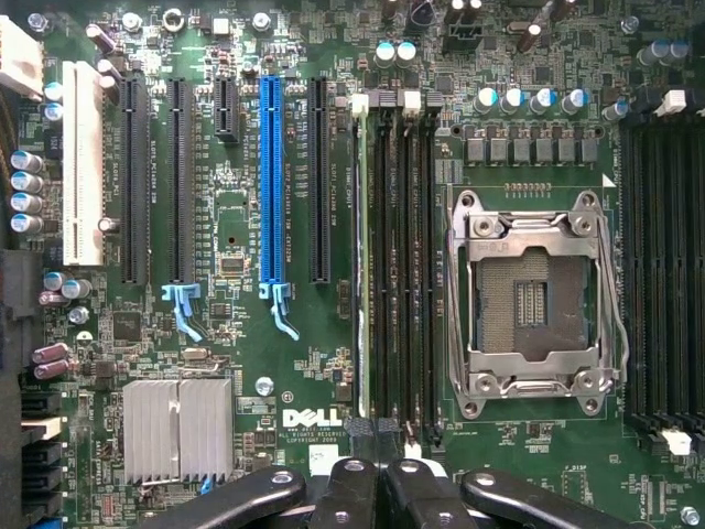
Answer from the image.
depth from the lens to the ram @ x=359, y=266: 18.8 cm
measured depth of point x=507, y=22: 20.1 cm
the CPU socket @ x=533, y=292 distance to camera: 19.8 cm
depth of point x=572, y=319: 19.8 cm
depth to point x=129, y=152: 18.8 cm
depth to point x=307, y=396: 19.7 cm
